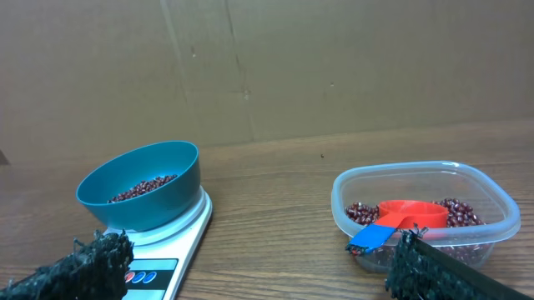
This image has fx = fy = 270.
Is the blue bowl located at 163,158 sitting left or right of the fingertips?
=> left
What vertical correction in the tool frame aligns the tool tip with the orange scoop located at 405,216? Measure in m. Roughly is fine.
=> 0.09 m down
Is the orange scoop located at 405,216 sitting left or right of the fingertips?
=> right
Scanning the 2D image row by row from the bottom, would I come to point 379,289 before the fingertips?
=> yes
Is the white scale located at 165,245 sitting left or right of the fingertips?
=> left
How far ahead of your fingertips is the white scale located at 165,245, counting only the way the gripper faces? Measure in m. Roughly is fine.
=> 0.19 m
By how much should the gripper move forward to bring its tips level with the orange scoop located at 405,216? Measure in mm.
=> 133 mm
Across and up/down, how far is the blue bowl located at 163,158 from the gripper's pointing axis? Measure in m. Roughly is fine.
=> 0.17 m left / 0.13 m down
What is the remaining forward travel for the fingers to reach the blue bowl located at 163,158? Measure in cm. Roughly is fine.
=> 34 cm
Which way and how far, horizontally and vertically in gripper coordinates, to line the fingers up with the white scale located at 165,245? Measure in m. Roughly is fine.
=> 0.13 m left / 0.18 m down
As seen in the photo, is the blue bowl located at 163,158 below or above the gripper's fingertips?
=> above
